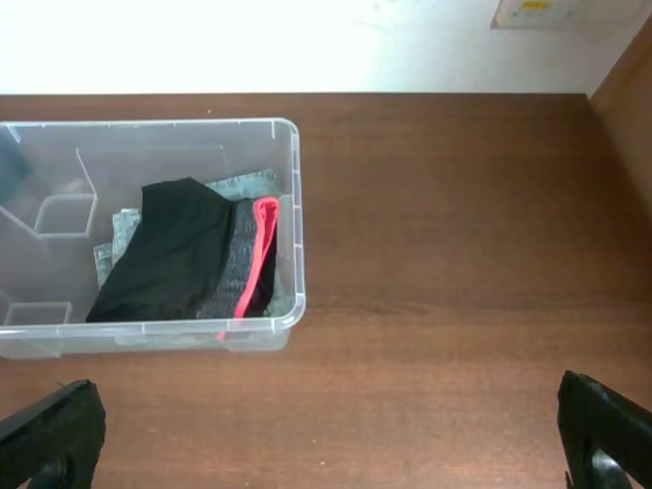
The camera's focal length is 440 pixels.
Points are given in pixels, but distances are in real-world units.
Between the point at (577, 29) and the point at (329, 420), the distance is 70.5 centimetres.
The point at (601, 359) lies at roughly 56.4 centimetres from the camera.
In the depth comparison of the point at (329, 420) and the point at (227, 106), the closer one is the point at (329, 420).
Between the point at (31, 313) and the point at (357, 102), the distance is 59.4 centimetres.
In this image, the depth of the point at (159, 194) is roughly 57.6 centimetres.
The camera is separated from the point at (357, 102) by 77.8 centimetres.
